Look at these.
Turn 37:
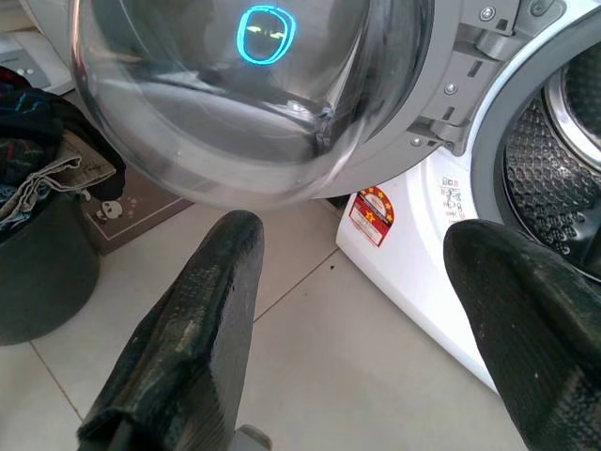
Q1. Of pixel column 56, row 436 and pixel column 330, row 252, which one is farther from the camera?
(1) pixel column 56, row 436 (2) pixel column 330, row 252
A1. (2) pixel column 330, row 252

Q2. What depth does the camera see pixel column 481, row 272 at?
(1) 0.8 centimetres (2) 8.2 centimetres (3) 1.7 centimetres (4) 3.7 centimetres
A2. (2) 8.2 centimetres

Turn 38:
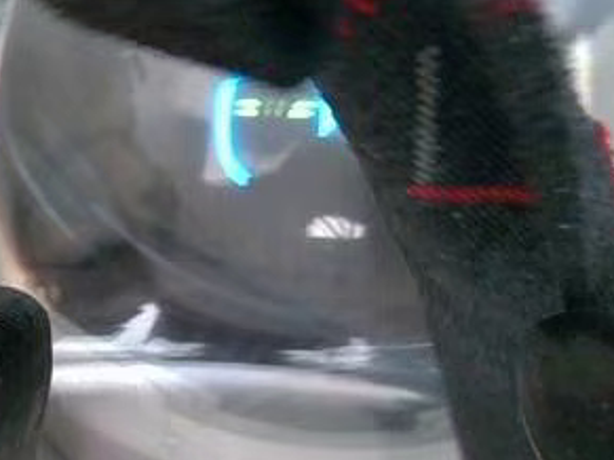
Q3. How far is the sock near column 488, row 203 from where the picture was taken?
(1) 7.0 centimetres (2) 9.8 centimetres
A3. (2) 9.8 centimetres

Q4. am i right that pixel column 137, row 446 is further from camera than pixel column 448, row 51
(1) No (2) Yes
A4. (2) Yes

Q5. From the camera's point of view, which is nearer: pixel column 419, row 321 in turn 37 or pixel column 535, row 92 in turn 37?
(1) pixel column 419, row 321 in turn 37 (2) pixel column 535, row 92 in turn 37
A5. (2) pixel column 535, row 92 in turn 37

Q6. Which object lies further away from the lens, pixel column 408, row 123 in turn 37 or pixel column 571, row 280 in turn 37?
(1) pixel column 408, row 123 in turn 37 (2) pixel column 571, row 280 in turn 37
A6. (1) pixel column 408, row 123 in turn 37

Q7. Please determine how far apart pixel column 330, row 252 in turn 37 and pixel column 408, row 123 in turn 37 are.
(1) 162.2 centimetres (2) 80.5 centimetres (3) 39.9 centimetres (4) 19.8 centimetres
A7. (3) 39.9 centimetres

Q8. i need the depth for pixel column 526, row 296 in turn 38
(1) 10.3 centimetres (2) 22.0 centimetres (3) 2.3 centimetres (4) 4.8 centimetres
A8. (1) 10.3 centimetres

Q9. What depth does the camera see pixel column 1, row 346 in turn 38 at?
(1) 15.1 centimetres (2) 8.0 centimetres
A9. (2) 8.0 centimetres

